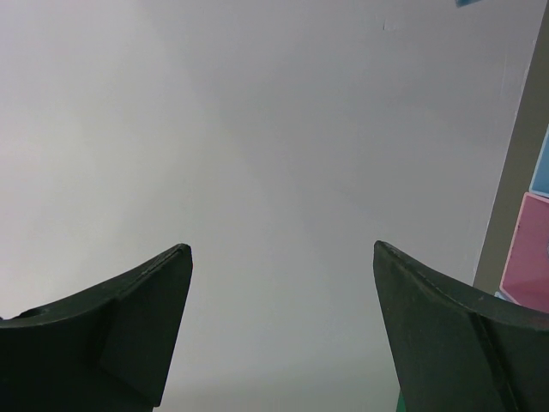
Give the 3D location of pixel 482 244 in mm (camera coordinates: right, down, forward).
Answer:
(267, 49, 437)

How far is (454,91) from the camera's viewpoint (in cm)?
40.9

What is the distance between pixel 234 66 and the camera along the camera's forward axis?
44.9cm

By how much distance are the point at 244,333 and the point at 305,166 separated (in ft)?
0.907

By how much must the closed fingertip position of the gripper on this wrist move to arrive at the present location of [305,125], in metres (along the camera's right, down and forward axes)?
(0.035, -0.127, 0.299)

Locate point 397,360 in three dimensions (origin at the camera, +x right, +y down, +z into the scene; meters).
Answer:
(0.042, 0.054, 0.117)

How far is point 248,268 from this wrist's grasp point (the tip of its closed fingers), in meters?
0.363

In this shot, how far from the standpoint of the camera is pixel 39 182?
528mm

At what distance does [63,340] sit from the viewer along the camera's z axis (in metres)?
0.064

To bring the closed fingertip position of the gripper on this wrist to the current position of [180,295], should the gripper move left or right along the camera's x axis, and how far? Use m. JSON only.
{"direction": "left", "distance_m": 0.040}

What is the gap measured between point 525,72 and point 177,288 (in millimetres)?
462

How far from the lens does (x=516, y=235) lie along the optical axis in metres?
0.236

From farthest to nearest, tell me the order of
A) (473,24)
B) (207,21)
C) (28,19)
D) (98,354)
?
(28,19) > (207,21) > (473,24) > (98,354)

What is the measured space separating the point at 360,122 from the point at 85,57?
0.407 m

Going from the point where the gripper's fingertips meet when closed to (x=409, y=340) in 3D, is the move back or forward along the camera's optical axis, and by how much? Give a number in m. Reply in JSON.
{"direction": "back", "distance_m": 0.044}

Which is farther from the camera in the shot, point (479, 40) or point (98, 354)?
point (479, 40)

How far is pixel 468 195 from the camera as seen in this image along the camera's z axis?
42.9 cm

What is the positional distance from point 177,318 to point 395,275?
8.4cm

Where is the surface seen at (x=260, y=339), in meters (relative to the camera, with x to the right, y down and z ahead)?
(-0.029, 0.207, 0.521)

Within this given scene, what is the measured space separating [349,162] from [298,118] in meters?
0.090

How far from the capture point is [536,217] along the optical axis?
0.230 meters

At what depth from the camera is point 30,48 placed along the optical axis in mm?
494

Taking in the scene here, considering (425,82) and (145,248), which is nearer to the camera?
(425,82)

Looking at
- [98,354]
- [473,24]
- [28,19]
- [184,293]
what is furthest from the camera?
[28,19]

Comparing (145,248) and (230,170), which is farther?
(145,248)

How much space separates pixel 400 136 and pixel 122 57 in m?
0.402

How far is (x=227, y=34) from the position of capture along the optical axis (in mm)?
443
